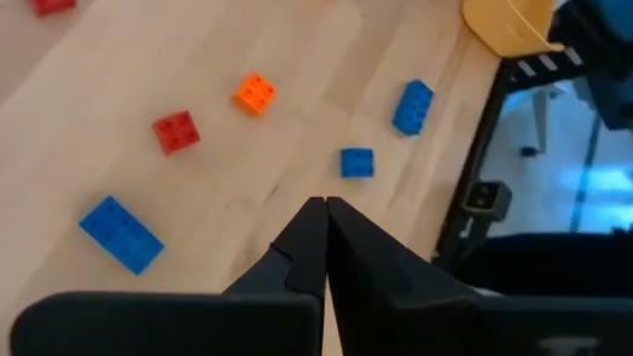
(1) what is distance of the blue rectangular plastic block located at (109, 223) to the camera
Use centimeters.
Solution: around 31.4 cm
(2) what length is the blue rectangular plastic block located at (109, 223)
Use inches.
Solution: around 2.5 in
